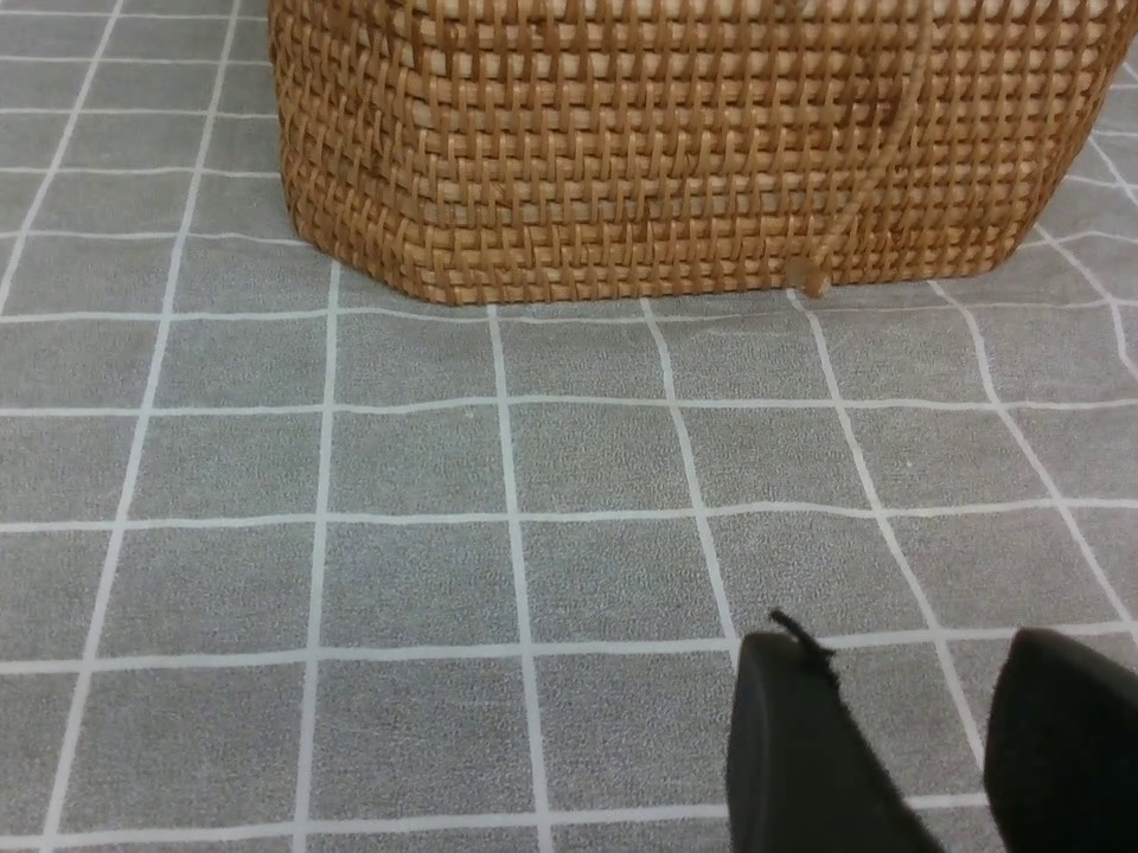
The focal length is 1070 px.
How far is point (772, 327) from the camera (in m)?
0.328
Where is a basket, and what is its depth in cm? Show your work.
Location: (673, 154)
Endpoints: (280, 152), (1078, 152)
Apparent size = 1078 - 280 = 798 px
True size ≈ 24.5 cm
Depth = focal length · true size / apparent size = 1070 · 24.5 / 798 = 32.9 cm
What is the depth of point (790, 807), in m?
0.080
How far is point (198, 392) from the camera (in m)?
0.296
